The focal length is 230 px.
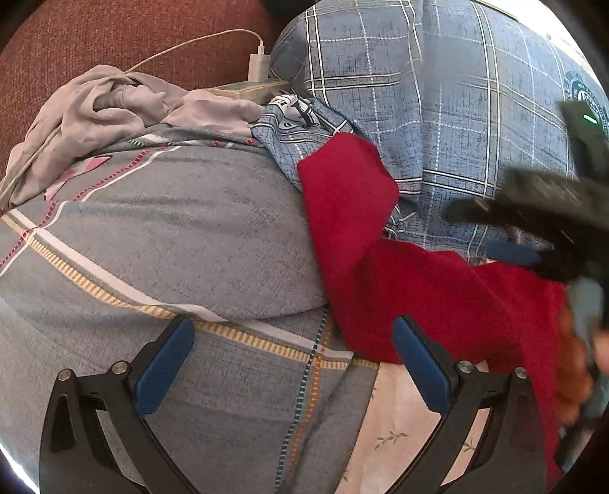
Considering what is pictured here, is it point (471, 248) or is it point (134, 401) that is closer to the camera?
point (134, 401)

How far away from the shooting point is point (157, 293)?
0.103m

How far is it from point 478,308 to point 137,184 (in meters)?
0.302

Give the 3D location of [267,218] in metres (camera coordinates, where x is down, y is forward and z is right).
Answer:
(-0.022, 0.166, -0.019)

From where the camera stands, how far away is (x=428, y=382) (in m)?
0.066

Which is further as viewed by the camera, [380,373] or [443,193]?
[443,193]

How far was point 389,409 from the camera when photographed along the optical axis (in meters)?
0.134

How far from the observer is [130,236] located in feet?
0.363

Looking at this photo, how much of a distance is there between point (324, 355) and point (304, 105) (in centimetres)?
25.1

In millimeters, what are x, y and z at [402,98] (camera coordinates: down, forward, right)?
(-182, 216, 131)

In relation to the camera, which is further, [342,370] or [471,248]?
[471,248]

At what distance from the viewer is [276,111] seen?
20.0 cm

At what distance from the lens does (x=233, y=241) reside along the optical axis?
5.61 inches

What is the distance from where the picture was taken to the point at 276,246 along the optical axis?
0.159 meters

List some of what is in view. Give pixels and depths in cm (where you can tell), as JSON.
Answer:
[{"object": "red knit garment", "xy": [437, 296], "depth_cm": 18.4}, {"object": "blue plaid pillow", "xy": [437, 95], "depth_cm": 21.1}, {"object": "crumpled pale lilac garment", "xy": [113, 102]}, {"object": "white charger", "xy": [259, 66], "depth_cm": 28.3}, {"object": "red-brown headboard", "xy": [113, 34]}, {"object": "floral sheet", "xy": [400, 429], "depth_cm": 11.8}]

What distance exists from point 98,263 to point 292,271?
12.3 cm

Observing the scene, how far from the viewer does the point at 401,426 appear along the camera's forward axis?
0.392 ft

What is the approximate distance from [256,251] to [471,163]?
0.905 feet
